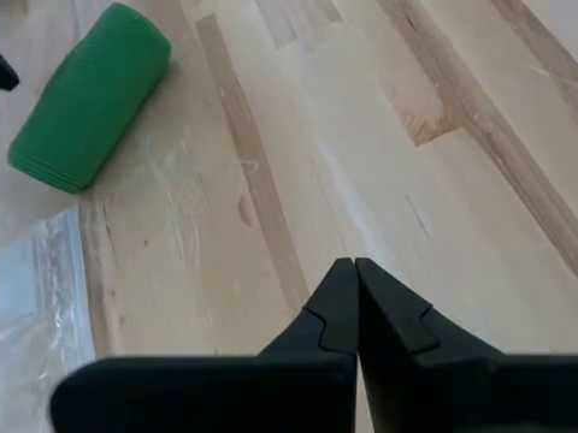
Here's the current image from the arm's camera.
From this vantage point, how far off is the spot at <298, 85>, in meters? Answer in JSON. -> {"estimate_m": 0.227}
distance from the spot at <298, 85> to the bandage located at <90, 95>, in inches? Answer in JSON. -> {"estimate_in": 4.7}
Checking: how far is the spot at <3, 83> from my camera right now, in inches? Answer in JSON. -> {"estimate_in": 8.8}
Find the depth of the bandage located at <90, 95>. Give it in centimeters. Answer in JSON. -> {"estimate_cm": 23.3}
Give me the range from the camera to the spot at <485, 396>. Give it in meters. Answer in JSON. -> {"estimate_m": 0.037}
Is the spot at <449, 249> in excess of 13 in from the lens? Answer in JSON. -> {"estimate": false}
